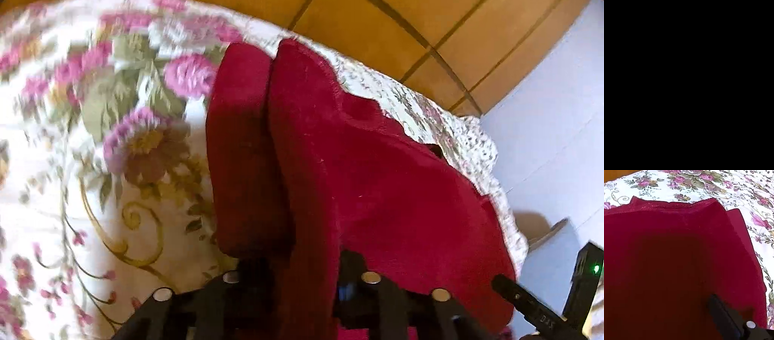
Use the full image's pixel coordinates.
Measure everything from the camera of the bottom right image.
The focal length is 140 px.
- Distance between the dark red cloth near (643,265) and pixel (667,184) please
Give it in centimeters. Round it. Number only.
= 29
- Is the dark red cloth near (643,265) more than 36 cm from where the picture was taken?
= no
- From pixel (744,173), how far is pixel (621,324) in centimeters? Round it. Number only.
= 73
